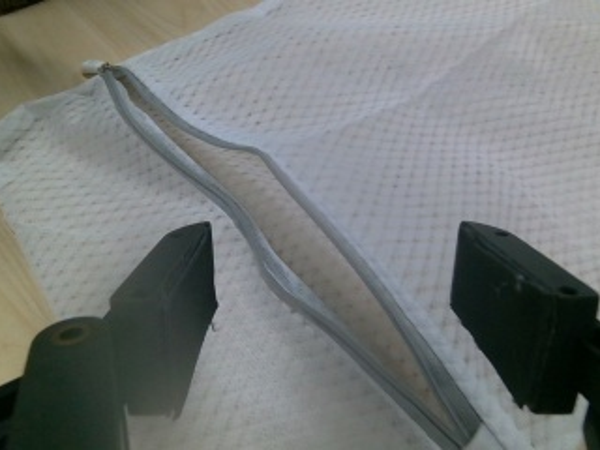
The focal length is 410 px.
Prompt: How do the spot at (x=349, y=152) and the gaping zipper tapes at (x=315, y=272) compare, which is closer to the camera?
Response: gaping zipper tapes at (x=315, y=272)

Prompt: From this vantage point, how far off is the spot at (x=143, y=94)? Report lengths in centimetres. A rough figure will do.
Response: 23

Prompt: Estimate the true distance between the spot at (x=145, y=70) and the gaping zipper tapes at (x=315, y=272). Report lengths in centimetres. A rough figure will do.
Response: 17

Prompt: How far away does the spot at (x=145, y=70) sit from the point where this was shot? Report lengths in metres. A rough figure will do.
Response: 0.24

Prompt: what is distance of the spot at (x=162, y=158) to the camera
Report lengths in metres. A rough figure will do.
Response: 0.21

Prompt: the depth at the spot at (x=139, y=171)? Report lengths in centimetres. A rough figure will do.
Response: 20

